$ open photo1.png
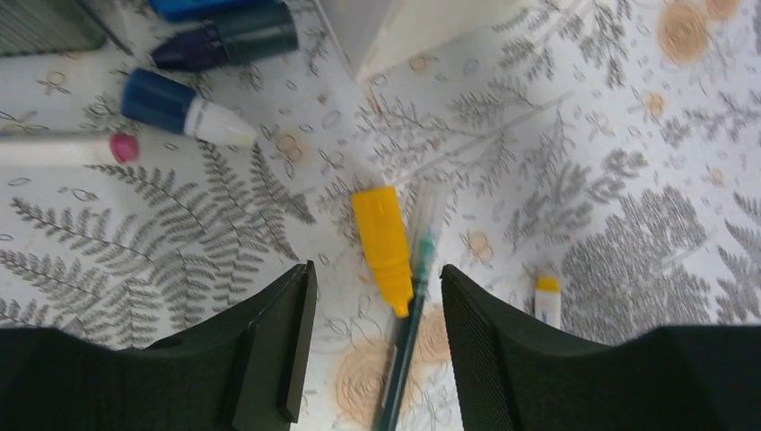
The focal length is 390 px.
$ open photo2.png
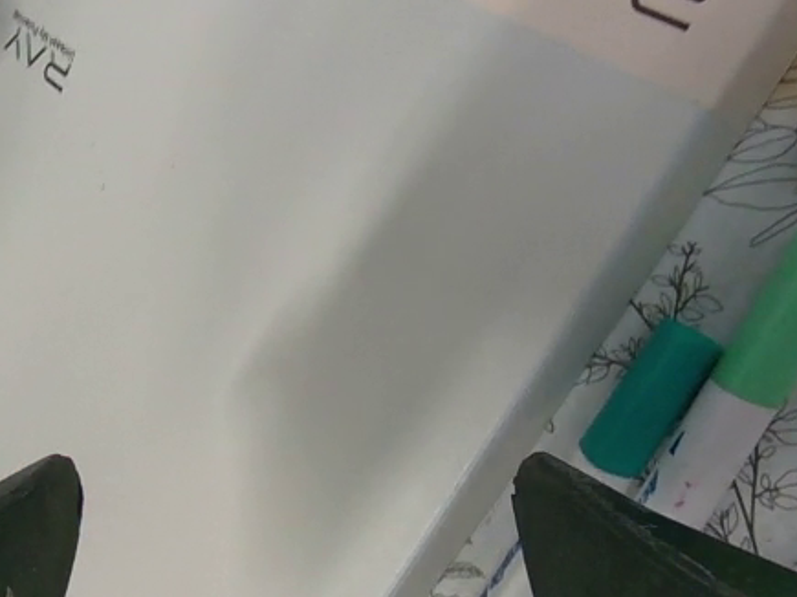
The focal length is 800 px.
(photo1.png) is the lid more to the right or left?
Left.
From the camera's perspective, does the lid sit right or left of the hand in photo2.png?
Right.
